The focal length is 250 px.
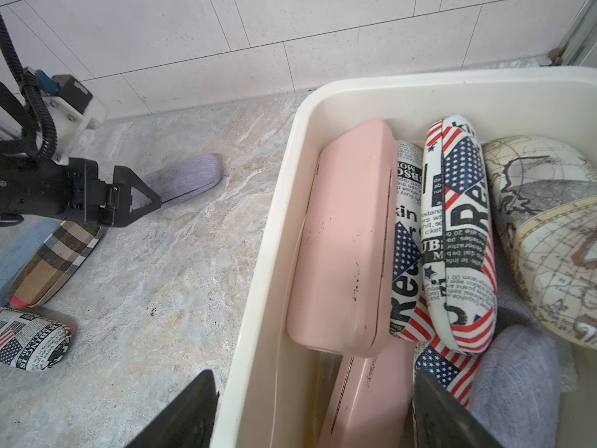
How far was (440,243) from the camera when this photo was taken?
5.88 inches

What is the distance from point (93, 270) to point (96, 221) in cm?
15.8

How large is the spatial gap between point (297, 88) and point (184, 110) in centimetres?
24.9

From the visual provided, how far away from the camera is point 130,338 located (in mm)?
360

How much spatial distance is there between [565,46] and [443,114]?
1.288 ft

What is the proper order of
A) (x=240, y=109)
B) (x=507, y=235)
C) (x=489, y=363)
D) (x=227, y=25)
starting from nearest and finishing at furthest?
(x=489, y=363) < (x=507, y=235) < (x=227, y=25) < (x=240, y=109)

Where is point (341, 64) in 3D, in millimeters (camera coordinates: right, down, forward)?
(80, -270, 468)

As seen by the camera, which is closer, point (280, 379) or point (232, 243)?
point (280, 379)

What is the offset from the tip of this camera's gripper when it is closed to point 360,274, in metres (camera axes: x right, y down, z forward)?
(0.032, -0.027, 0.054)

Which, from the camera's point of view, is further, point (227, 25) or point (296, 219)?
point (227, 25)

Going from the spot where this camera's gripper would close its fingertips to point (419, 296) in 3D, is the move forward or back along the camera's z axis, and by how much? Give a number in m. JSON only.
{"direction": "forward", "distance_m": 0.070}

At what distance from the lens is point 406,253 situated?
0.17m

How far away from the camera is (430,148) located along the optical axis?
18.4 centimetres

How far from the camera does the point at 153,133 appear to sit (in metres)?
0.56

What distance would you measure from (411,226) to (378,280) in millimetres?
57

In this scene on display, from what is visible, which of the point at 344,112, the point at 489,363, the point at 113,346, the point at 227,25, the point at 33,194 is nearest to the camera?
the point at 489,363

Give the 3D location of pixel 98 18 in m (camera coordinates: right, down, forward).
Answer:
(-0.318, -0.307, 0.437)

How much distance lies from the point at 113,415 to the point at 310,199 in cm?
36.3

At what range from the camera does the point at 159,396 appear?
0.32m

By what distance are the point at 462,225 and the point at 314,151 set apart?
0.13 meters

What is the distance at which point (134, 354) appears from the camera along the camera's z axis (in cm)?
34.9

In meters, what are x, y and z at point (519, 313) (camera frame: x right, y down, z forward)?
(0.147, 0.055, 0.156)

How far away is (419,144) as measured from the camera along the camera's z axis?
239 millimetres

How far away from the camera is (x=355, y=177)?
18.6 cm

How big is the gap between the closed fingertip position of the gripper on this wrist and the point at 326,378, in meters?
0.21

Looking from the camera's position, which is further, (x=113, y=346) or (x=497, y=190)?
(x=113, y=346)

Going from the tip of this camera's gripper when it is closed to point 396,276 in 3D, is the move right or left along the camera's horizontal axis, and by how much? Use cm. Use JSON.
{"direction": "right", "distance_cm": 6.1}
